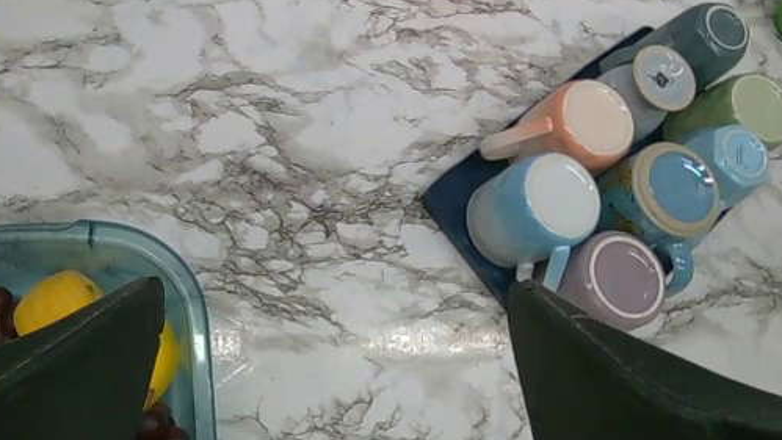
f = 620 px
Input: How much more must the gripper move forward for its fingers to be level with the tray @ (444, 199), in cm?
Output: 30.0 centimeters
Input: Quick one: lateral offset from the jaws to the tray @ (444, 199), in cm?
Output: right 8.6 centimeters
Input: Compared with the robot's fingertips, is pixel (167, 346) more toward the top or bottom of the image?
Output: bottom
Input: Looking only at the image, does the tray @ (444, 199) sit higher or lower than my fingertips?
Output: higher
